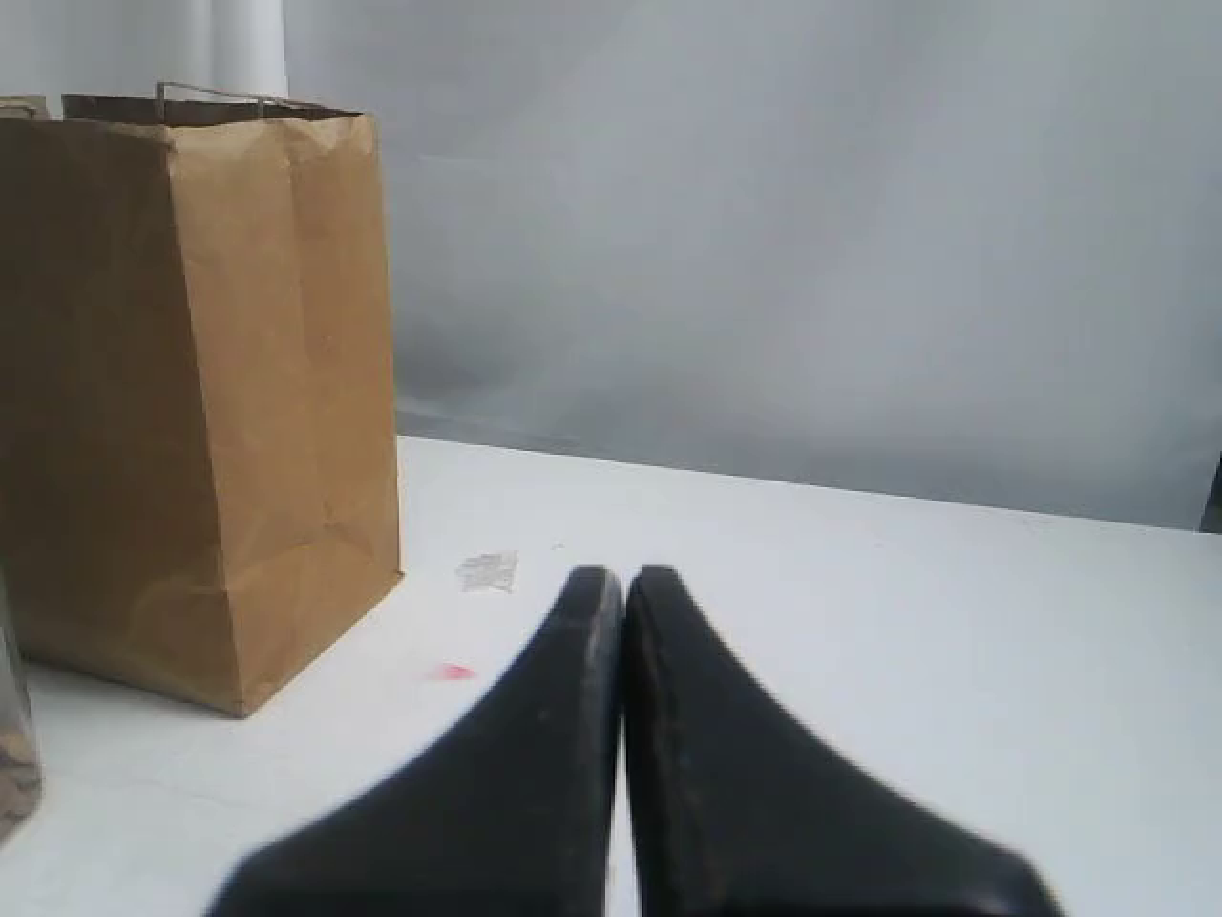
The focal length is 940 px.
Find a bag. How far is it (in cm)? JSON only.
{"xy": [201, 491], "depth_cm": 41.3}
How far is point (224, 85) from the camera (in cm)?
80.2
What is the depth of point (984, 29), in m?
0.66
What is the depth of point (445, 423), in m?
0.93
